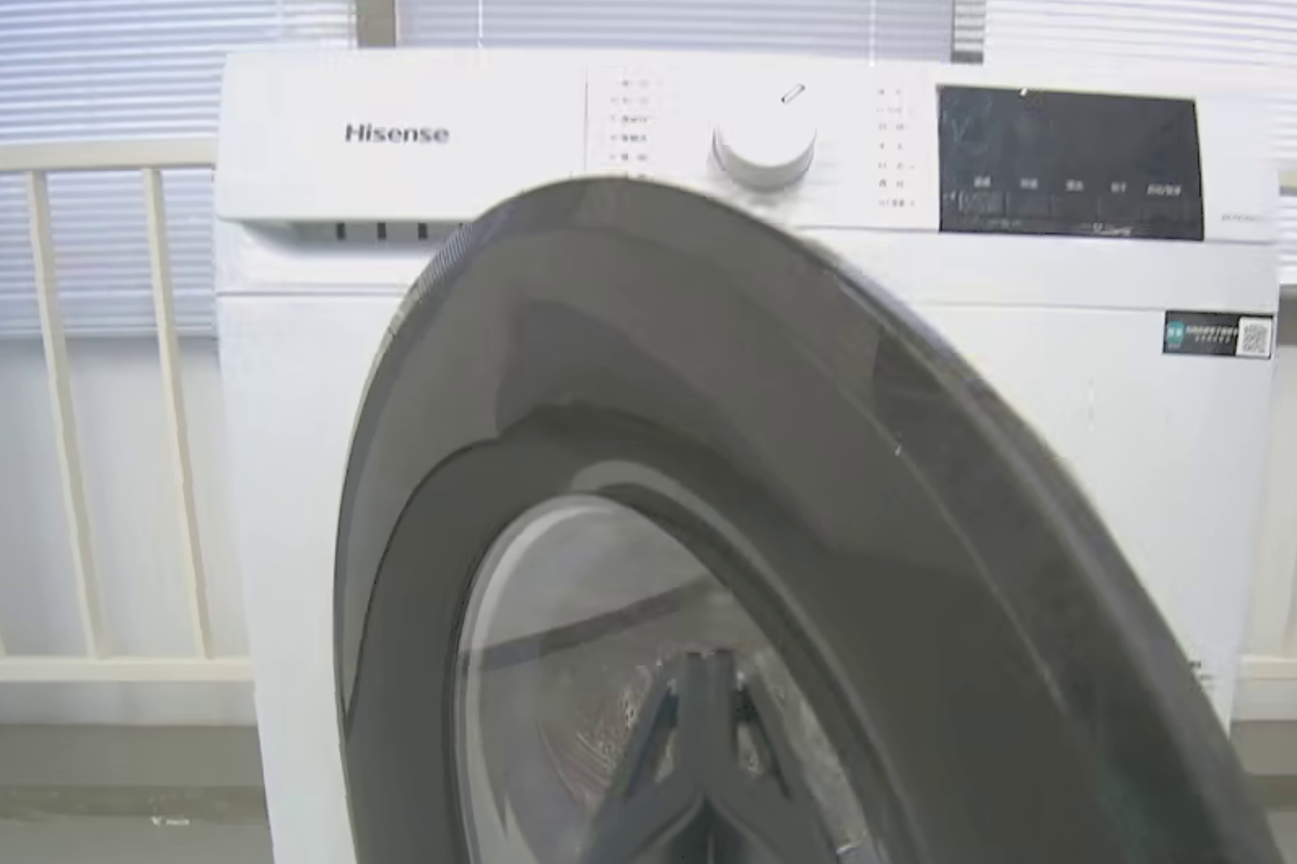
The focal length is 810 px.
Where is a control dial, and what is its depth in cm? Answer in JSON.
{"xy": [765, 139], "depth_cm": 42.2}
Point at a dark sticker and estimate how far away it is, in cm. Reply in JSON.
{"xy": [1206, 334], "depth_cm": 45.9}
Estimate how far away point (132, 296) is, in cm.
108.3
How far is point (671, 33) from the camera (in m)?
1.108
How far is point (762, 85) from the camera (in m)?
0.430
